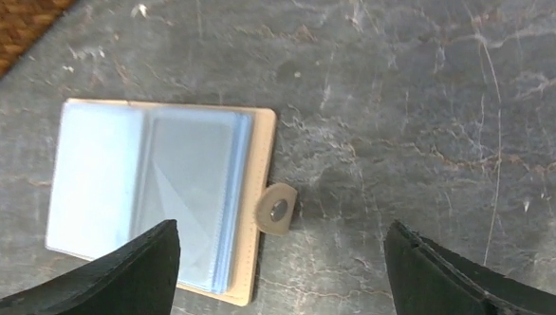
The z-distance from the camera to the spot at pixel (211, 108) is twenty-three centimetres.
In camera coordinates, the spot at pixel (268, 228) has a depth of twenty centimetres.
The estimated depth of the spot at pixel (25, 69) from the camera is thirty-two centimetres.
